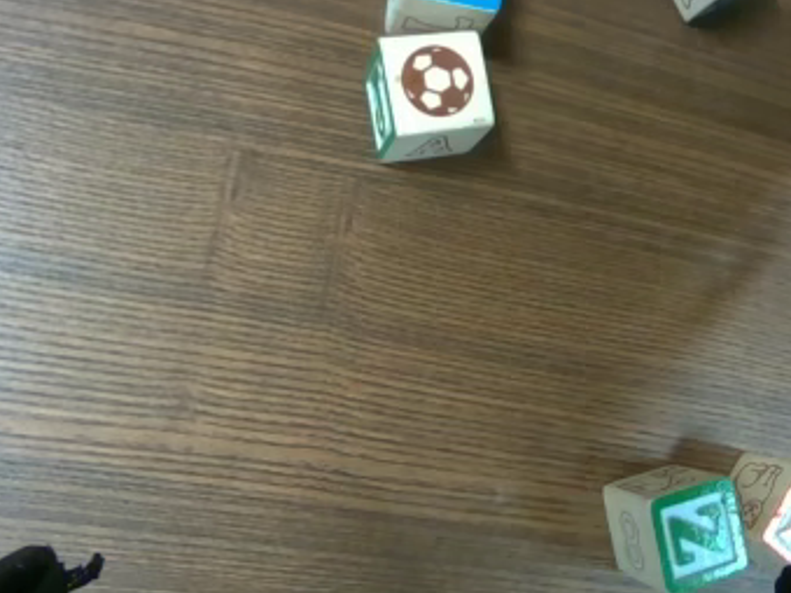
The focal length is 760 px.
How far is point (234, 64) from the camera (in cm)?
23.6
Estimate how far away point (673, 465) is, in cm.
25.8
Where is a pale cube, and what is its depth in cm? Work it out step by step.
Position in the image: (673, 505)
Edges: (662, 467), (690, 590)
Size in pixels = √((690 − 662)² + (590 − 467)²) = 126 px
True size ≈ 3.8 cm
Depth = focal length × true size ÷ size in pixels = 760 × 3.8 ÷ 126 = 22.9 cm
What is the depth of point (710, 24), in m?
0.280
